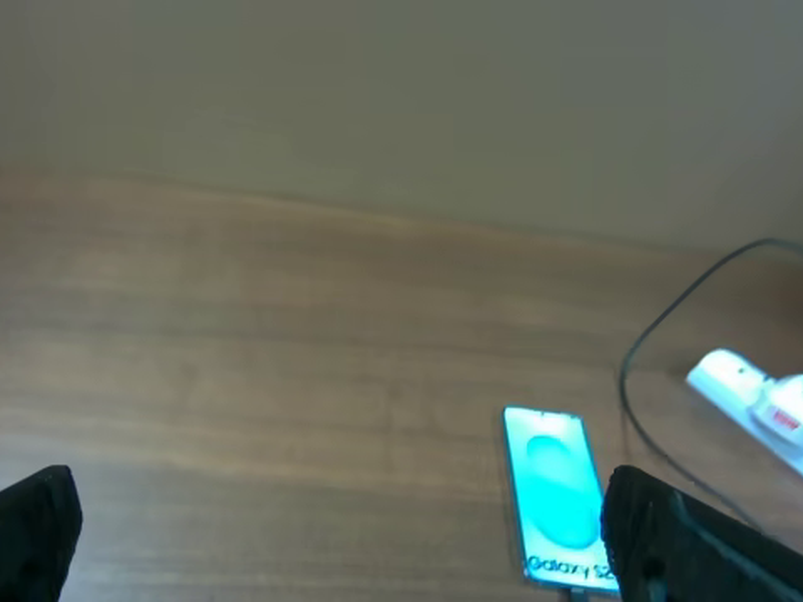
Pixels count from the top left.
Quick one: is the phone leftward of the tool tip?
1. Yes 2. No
2
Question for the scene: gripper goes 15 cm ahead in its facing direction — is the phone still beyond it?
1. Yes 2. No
1
